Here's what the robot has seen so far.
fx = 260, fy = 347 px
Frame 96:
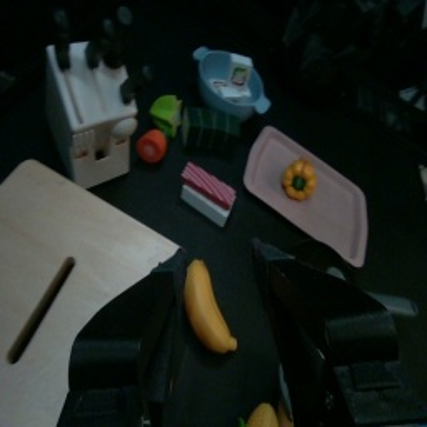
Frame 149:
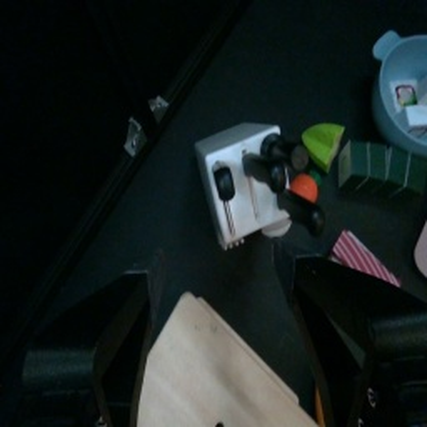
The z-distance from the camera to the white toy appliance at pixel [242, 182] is twenty-four centimetres.
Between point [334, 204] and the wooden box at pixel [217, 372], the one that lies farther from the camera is point [334, 204].
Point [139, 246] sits thirty-seven centimetres from the camera.
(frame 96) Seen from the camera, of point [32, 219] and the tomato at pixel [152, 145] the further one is the tomato at pixel [152, 145].
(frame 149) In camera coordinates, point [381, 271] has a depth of thirty centimetres.
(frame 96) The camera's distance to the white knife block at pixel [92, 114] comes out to twenty-seven centimetres.
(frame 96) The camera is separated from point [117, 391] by seven centimetres.
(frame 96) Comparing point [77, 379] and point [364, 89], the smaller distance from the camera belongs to point [77, 379].
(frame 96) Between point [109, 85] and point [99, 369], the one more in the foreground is point [99, 369].
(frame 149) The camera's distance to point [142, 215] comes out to thirty-eight centimetres.
